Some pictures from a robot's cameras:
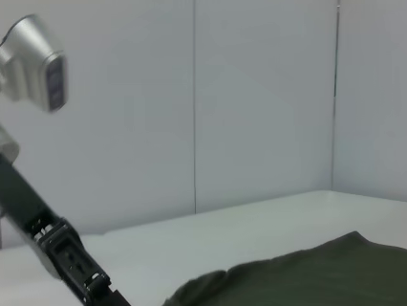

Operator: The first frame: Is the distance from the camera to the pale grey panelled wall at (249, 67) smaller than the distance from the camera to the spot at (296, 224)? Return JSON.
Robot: {"estimate": false}
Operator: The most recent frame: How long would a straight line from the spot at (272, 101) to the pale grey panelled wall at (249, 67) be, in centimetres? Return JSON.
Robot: {"estimate_cm": 10}
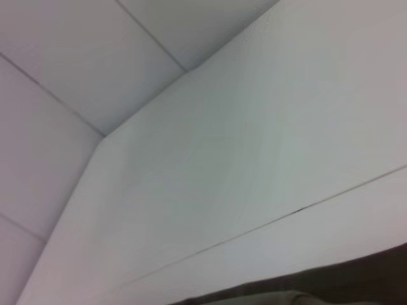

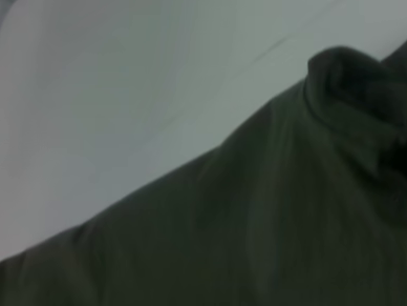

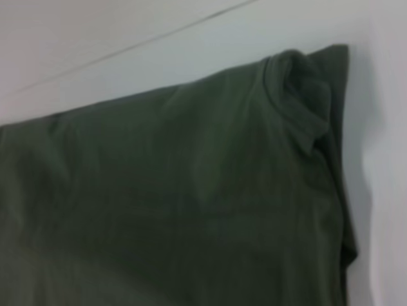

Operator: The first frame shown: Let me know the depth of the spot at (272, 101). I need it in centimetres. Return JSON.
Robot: {"estimate_cm": 123}
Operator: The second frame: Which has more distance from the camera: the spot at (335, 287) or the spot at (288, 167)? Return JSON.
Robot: {"estimate": "spot at (288, 167)"}
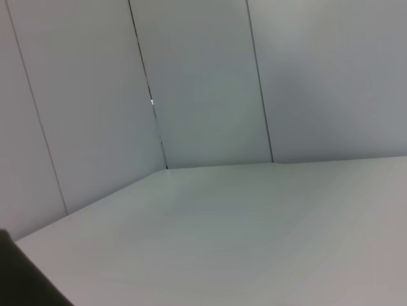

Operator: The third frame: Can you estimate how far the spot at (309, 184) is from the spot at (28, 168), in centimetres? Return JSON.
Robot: {"estimate_cm": 50}
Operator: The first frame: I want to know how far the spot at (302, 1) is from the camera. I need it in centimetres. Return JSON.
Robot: {"estimate_cm": 125}
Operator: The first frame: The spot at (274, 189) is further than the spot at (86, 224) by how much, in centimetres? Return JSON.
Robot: {"estimate_cm": 29}
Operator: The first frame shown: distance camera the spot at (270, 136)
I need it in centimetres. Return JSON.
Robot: {"estimate_cm": 124}
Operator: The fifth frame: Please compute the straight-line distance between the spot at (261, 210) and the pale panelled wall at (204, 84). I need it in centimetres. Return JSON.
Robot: {"estimate_cm": 53}
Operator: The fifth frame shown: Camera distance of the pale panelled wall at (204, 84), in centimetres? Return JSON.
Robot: {"estimate_cm": 112}
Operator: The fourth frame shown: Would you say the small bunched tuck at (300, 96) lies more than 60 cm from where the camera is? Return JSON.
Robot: {"estimate": false}
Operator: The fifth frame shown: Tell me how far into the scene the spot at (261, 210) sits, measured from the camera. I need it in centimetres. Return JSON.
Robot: {"estimate_cm": 71}
